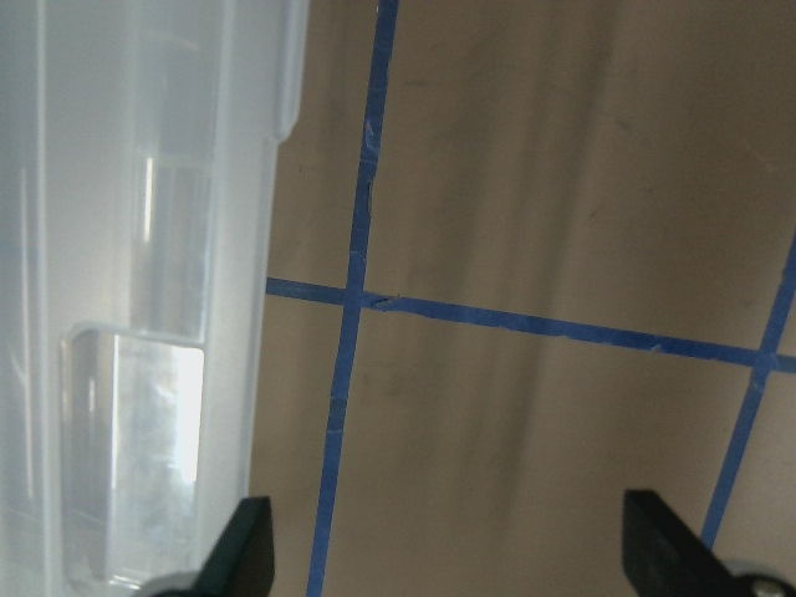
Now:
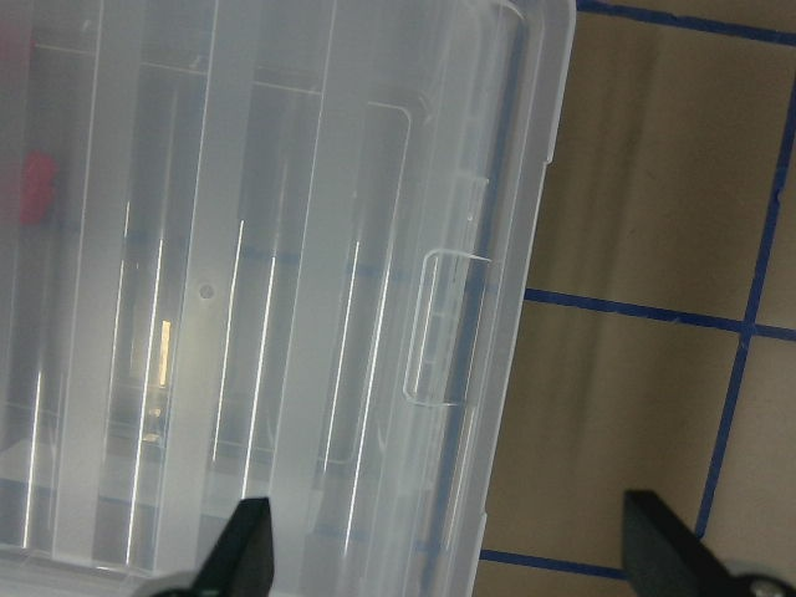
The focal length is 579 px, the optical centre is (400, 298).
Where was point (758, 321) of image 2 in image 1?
[781, 351]
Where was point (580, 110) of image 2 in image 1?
[511, 18]
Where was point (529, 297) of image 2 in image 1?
[431, 314]
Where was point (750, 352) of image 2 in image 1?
[766, 395]
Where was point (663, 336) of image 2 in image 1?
[635, 371]
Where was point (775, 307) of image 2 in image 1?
out of view
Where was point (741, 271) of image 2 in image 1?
[762, 277]
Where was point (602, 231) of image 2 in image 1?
[545, 216]
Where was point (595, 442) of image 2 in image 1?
[531, 513]
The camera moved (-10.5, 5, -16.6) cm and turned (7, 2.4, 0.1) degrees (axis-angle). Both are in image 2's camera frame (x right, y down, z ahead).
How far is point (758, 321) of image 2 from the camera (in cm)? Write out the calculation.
Same point in image 1: (781, 351)
Lens distortion: small
With the camera's turn undone = (781, 351) rotated by (-7, -2.4, -0.1) degrees = (754, 420)
Parallax in y = 420 − 321 = 99 px
Pixels from centre = 420 − 298 = 122 px
Depth = (focal length × move down − pixels from centre × move ahead) / parallax = (579 × 5 − 122 × (-16.6)) / 99 = (2895 − (-2025.2)) / 99 = 4920.2 / 99 = 49.7 cm
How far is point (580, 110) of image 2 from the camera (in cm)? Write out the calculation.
Same point in image 1: (511, 18)
Lens distortion: small
With the camera's turn undone = (511, 18) rotated by (-7, -2.4, -0.1) degrees = (481, 102)
Parallax in x = 481 − 580 = -99 px
Pixels from centre = 481 − 400 = 81 px
Depth = (focal length × move right − pixels from centre × move ahead) / parallax = (579 × (-10.5) − 81 × (-16.6)) / (-99) = (-6079.5 − (-1344.6)) / (-99) = -4734.9 / (-99) = 47.8 cm
